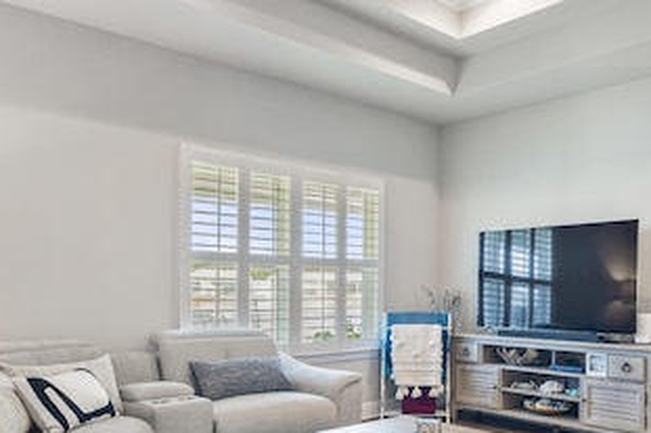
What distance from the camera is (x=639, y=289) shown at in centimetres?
444

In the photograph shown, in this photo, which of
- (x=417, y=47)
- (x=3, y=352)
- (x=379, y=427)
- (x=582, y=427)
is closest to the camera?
(x=379, y=427)

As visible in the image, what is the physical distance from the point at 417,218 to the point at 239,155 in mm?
1948

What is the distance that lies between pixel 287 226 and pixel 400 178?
4.48ft

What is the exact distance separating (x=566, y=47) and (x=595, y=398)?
8.45 feet

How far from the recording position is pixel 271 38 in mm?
4231

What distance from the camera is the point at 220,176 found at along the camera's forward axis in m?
4.82

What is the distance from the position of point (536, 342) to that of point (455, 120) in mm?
2429

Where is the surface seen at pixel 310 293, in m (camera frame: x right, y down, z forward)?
(-0.10, 0.67, 5.16)

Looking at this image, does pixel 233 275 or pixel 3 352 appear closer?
pixel 3 352

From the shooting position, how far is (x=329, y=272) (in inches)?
208

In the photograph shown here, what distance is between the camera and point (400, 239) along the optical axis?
5.82m

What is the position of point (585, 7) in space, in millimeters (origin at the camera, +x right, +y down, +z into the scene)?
(1766, -1397, 4086)

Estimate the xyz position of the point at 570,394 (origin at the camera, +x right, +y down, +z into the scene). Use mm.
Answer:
(1890, 1367, 4318)

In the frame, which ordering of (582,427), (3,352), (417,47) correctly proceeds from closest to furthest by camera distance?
(3,352)
(582,427)
(417,47)

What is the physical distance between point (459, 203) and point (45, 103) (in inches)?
141

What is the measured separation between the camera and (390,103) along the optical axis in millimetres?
5525

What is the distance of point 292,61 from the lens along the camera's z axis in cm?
464

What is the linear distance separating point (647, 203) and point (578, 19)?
1462 millimetres

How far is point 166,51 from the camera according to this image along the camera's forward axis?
15.2 feet

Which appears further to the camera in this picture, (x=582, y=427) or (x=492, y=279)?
(x=492, y=279)

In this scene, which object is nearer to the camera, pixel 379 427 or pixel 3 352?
pixel 379 427

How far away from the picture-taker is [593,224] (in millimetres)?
4478
